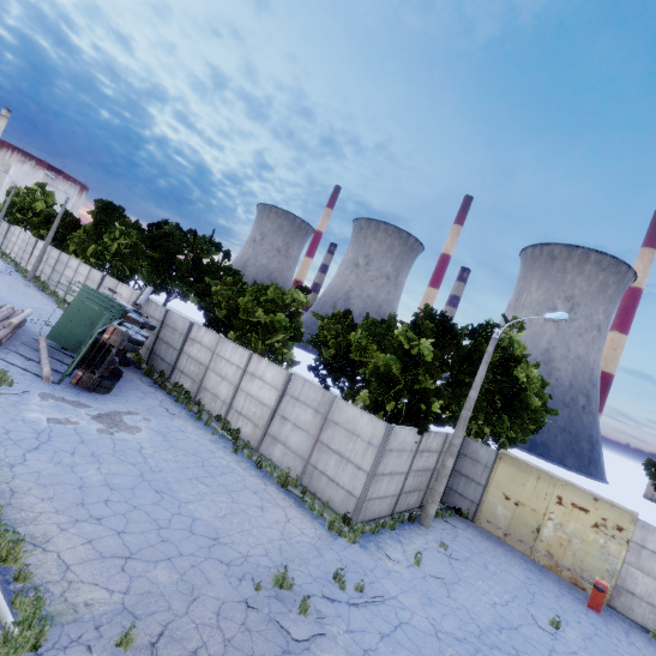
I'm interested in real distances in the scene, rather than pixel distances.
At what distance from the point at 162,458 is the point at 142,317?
11996 mm

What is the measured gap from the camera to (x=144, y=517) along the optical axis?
387 inches

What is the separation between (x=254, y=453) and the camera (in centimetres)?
1685

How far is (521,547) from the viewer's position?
1758 centimetres

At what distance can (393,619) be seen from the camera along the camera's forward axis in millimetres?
9563

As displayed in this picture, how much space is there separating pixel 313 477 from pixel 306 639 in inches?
294

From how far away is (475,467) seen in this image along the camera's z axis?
19584 millimetres

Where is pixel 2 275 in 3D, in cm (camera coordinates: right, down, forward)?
(-2906, -475, 3599)

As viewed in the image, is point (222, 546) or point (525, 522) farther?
point (525, 522)

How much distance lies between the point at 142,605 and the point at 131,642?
114cm

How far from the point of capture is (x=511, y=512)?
18.2 m

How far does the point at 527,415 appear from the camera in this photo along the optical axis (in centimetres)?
2221

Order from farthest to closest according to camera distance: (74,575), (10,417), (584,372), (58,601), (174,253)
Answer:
1. (584,372)
2. (174,253)
3. (10,417)
4. (74,575)
5. (58,601)

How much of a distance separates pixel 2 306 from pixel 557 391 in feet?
273

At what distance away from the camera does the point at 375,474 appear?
1388 cm

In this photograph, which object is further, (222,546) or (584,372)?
(584,372)

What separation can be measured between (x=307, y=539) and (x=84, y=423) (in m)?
8.42

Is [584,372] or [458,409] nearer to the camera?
[458,409]

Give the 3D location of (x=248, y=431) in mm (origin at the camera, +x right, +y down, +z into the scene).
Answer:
(-3557, 4704, 17832)

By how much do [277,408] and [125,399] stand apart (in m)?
6.56

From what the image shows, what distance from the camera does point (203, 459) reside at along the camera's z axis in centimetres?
1432

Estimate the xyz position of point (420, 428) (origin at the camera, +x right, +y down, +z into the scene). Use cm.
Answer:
(382, 413, 1562)

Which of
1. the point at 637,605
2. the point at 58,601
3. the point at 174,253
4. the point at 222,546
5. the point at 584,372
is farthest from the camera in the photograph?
the point at 584,372
